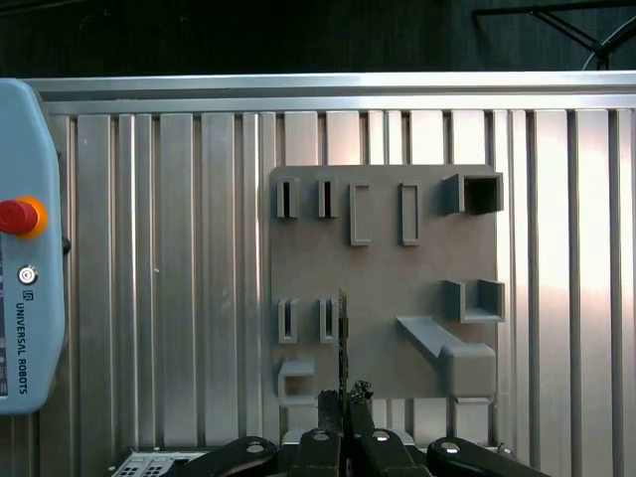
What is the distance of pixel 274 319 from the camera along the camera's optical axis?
0.367m

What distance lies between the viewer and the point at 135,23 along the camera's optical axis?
1.171 meters

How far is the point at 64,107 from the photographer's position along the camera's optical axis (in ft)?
1.221

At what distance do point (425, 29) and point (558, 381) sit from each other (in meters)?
1.116

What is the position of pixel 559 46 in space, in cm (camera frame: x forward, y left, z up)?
(116.8, -73.0, 59.3)

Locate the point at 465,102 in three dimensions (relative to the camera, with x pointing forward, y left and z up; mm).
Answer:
(372, -141, 134)

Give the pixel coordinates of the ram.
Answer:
[343,328]

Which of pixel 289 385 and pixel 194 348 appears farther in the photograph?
pixel 194 348

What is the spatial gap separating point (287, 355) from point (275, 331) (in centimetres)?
2.5

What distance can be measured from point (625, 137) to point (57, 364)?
566 mm

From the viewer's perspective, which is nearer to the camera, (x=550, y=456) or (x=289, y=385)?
(x=289, y=385)

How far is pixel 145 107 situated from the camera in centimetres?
37.3

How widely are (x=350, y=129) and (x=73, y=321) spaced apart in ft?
1.057

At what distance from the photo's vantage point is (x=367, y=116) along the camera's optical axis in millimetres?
376

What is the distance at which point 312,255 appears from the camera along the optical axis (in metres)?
0.365

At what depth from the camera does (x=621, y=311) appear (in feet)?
1.216

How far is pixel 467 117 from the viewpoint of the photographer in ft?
1.219
